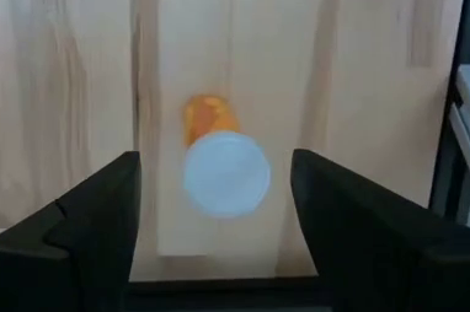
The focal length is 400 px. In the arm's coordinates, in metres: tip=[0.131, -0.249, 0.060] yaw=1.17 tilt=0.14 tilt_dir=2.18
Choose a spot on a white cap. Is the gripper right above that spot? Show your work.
White cap: at (227, 163)
Going straight down, the gripper lands at: (211, 155)
Error right in the picture ≈ 0.005 m
Error up in the picture ≈ -0.002 m
Picture right, in the arm's axes = (cos(yaw), sin(yaw)) = (cos(1.17), sin(1.17)) = (0.390, 0.921)
Picture up, in the arm's axes = (-sin(yaw), cos(yaw)) = (-0.921, 0.390)
Move = error right × picture right + error up × picture up = 0.005 × (0.390, 0.921) + (-0.002) × (-0.921, 0.390) = (0.004, 0.004) m
Target = tip + move = (0.131, -0.249) + (0.004, 0.004) = (0.135, -0.245) m
Length of the move = √(0.004² + 0.004²) = 0.006 m
Lined up (within 0.02 m)? 0.006 < 0.02, so yes
